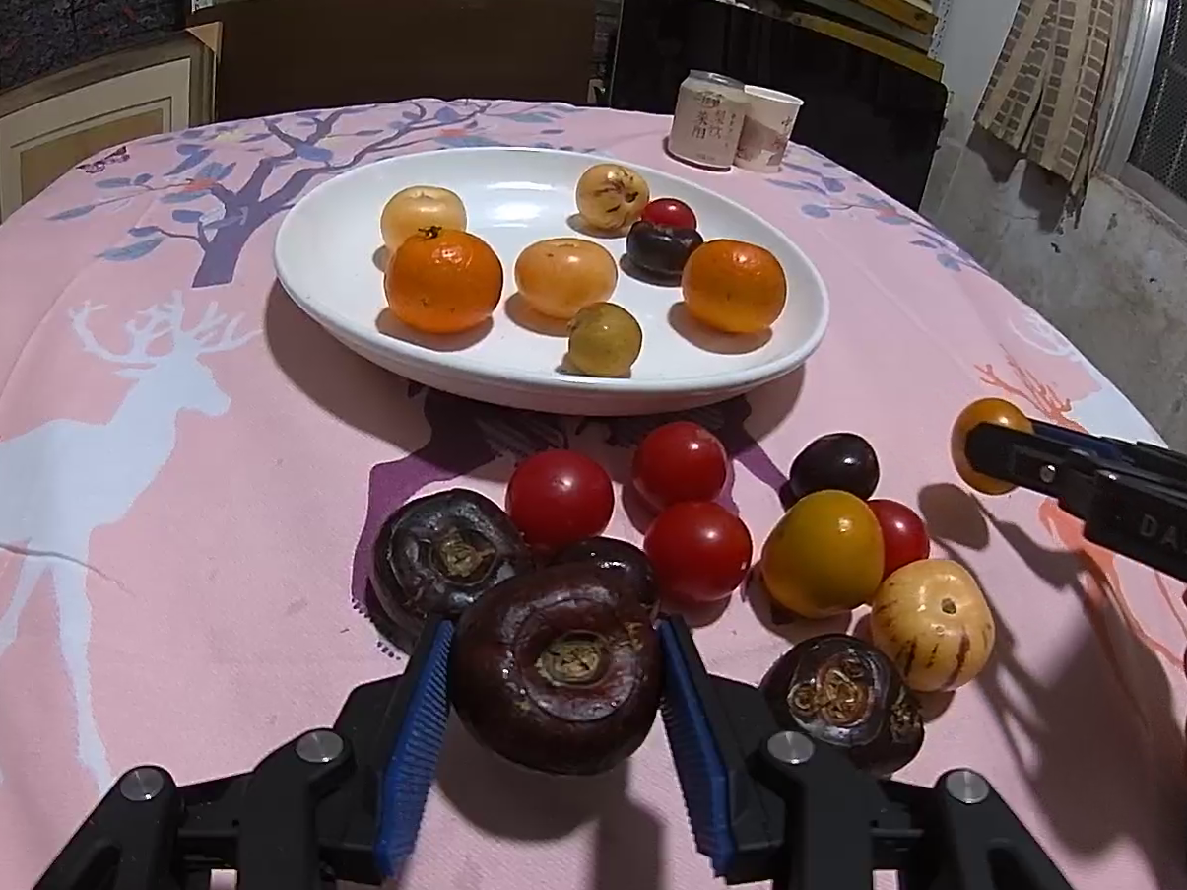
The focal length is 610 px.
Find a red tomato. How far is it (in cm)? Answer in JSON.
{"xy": [700, 548], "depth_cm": 15.7}
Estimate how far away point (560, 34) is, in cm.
107.2
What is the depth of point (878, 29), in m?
1.131
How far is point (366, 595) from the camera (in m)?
0.158
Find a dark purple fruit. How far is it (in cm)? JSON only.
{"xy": [443, 548], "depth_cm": 14.9}
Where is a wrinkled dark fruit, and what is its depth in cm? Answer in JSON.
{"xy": [553, 654], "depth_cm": 11.1}
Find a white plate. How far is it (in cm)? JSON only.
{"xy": [514, 192], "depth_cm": 34.1}
